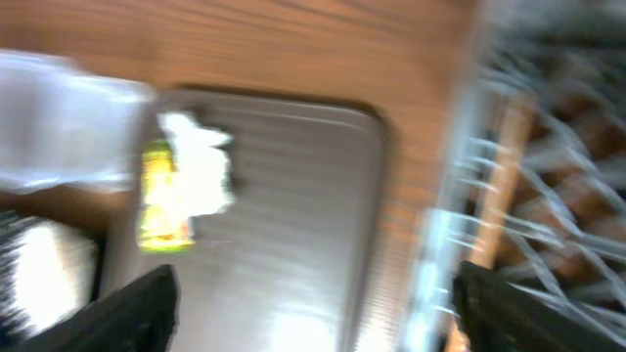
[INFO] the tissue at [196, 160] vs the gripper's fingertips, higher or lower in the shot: Higher.
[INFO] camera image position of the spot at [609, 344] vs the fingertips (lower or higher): Lower.
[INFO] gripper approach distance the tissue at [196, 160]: 9.8 in.
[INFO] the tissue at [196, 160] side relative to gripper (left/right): Left.
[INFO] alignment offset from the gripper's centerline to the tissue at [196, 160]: Left by 5.0 in, then down by 2.3 in.
